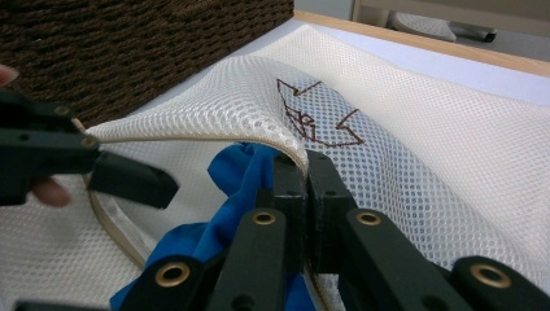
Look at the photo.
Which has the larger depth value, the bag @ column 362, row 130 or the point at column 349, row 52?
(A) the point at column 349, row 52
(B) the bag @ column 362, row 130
(A) the point at column 349, row 52
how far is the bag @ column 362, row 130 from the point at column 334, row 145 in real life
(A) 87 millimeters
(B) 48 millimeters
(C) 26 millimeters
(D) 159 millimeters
(C) 26 millimeters
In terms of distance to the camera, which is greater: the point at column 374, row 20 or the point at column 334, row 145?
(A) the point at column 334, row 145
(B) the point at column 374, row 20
(B) the point at column 374, row 20
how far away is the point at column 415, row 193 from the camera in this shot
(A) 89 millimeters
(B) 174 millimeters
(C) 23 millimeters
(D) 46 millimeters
(B) 174 millimeters
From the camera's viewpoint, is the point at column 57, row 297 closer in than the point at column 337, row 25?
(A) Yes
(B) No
(A) Yes
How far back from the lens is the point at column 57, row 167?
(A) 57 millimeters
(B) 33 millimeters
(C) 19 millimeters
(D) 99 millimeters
(D) 99 millimeters
